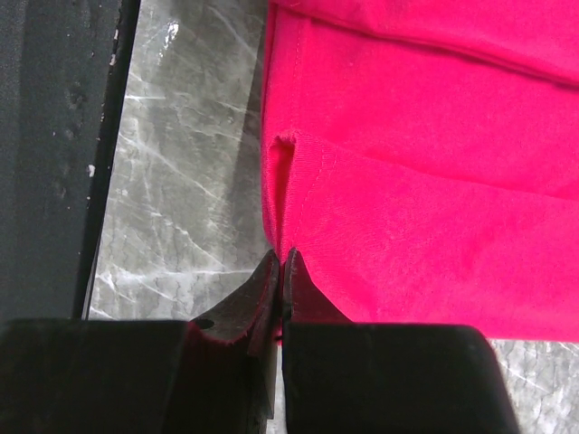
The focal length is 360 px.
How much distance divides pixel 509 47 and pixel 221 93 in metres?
0.148

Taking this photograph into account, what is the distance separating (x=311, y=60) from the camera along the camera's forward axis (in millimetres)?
173

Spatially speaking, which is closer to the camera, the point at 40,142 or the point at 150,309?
the point at 40,142

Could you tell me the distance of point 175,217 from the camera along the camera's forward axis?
0.181 m

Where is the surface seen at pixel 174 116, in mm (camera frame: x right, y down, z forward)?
(-59, -48, 172)

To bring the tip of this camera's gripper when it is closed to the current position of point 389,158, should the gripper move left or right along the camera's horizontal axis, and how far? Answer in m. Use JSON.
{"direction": "right", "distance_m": 0.054}

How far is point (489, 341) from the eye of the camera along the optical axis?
0.746 feet

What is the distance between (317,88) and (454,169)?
0.086m

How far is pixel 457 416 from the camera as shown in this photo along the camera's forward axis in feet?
0.094

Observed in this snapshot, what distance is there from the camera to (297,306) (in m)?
0.088

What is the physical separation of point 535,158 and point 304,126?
133 mm

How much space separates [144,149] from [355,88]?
0.109 metres

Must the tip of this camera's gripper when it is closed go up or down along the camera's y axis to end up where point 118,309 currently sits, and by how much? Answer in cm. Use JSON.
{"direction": "down", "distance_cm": 3.1}

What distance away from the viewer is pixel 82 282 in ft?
0.590

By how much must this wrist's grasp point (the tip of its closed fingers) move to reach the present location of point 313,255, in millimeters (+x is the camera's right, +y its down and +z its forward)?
(14, 3, 40)

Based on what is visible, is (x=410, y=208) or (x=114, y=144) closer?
(x=114, y=144)

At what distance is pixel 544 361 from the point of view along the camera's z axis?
23.8 centimetres

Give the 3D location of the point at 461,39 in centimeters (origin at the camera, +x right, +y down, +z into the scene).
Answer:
(8.2, -8.7, 17.5)

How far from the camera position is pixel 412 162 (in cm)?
18.9

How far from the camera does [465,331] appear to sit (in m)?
0.034

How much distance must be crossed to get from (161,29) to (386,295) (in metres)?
0.178

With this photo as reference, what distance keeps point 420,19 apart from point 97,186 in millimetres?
176

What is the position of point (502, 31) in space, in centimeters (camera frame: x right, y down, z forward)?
(10.5, -9.4, 17.9)

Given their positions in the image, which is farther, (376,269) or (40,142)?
(376,269)

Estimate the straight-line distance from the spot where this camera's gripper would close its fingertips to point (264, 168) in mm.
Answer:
49
